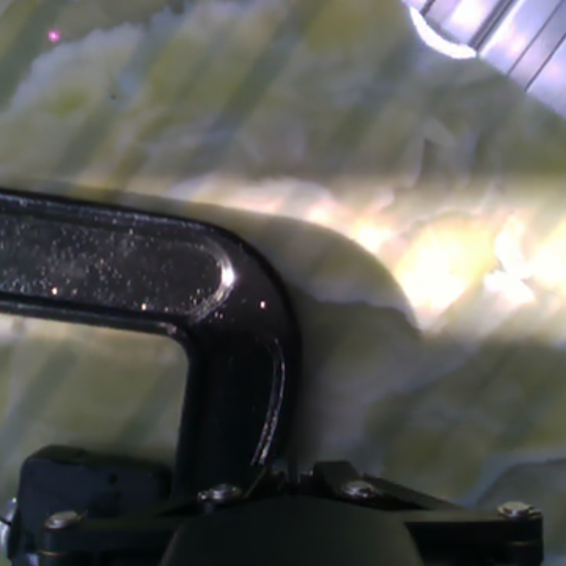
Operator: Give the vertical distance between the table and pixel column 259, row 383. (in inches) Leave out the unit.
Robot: 0.6
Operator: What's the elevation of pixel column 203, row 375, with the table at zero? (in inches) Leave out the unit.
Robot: 0.7
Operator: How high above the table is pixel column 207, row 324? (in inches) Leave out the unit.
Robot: 0.7
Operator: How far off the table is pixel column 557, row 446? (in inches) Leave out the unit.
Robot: 0.0
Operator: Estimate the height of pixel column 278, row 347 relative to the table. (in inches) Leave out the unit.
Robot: 0.7
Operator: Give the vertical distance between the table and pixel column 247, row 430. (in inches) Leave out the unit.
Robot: 0.6
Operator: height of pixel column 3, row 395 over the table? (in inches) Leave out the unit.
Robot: 0.0
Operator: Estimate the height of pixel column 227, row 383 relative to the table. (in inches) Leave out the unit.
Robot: 0.7
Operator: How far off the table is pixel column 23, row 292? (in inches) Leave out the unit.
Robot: 0.6
